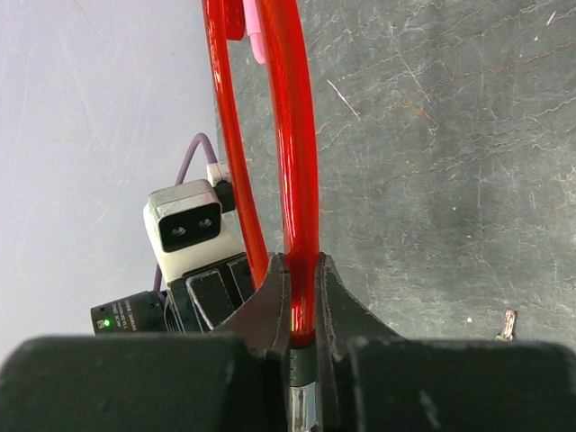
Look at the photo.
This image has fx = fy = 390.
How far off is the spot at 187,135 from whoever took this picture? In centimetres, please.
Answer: approximately 77.4 cm
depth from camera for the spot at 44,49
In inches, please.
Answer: approximately 25.0 in
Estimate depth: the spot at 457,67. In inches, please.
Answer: approximately 11.6 in
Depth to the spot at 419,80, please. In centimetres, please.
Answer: approximately 32.5 cm
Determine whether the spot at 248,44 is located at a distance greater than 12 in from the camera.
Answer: yes
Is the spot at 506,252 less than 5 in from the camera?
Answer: no
